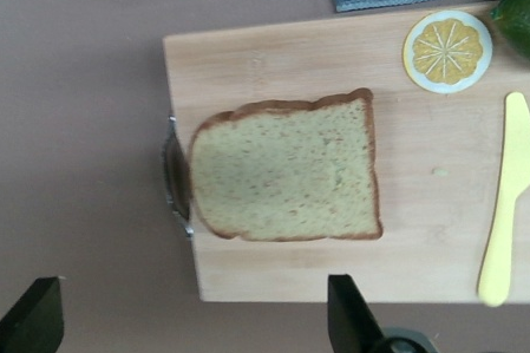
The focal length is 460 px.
Q: Project the fingertip-to-pale yellow knife seen at (518,158) vector onto the approach axis: how long is it? Give it in cm. Just the number.
A: 17
Q: The lemon slice seen at (447,46): how far in front of the fingers, along the direction the hand points? Give it in cm. Just the number.
A: 16
Q: lateral offset of the wooden board seen at (439,141) from the gripper fingers? Give it in cm. Just the number. Count right as positive.
A: +17
